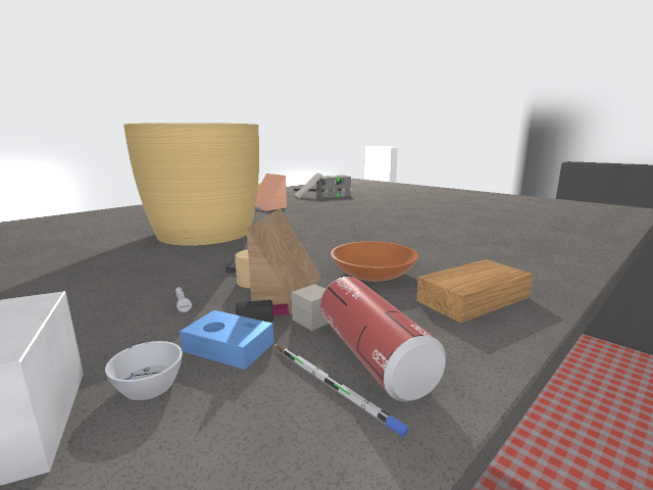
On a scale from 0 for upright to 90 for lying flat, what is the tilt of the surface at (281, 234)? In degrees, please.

30

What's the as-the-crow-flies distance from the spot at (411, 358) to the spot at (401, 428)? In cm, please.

4.5

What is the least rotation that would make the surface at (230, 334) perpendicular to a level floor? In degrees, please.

90

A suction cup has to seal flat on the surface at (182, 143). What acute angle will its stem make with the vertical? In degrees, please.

88

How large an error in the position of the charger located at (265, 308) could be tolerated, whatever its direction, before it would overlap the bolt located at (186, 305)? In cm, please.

5.6

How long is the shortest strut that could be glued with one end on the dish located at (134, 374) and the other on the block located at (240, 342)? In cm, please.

2.1

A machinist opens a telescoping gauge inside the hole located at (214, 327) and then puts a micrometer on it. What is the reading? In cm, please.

1.9

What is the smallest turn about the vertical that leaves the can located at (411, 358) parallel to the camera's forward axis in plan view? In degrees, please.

22

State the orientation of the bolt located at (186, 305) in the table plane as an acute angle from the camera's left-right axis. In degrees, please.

62

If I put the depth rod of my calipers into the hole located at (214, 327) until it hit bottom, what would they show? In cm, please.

0.7

